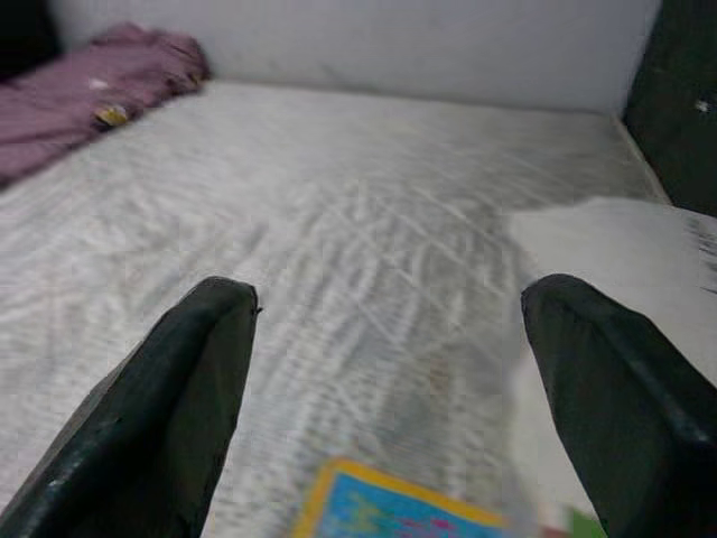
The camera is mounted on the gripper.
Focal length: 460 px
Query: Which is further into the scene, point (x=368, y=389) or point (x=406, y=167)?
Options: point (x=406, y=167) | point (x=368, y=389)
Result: point (x=406, y=167)
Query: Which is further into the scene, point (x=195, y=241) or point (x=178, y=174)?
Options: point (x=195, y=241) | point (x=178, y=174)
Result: point (x=178, y=174)
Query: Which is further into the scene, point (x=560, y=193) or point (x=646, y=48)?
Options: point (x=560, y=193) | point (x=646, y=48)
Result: point (x=646, y=48)
